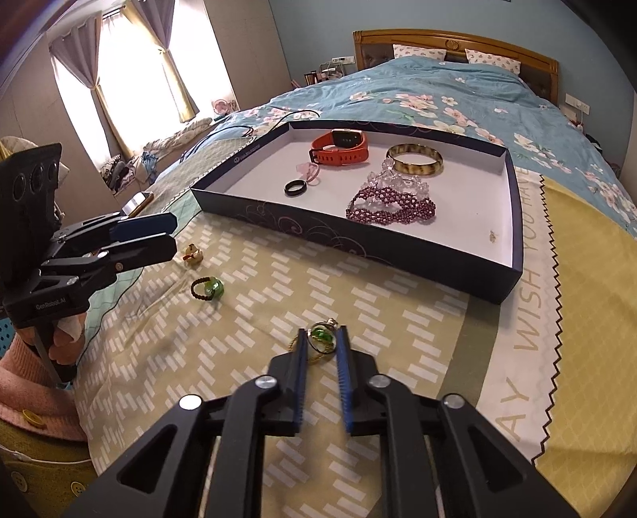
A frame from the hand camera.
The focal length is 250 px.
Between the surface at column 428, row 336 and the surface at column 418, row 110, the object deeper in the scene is the surface at column 418, row 110.
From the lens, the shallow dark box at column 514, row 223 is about 5 in away.
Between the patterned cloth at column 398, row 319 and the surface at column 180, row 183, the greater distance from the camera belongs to the surface at column 180, row 183.
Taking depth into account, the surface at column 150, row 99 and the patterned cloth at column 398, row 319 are 106 in apart.
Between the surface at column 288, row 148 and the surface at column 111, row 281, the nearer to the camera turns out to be the surface at column 111, row 281.
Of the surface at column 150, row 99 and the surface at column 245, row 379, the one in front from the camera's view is the surface at column 245, row 379.
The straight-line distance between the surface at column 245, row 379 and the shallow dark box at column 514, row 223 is 8 in.
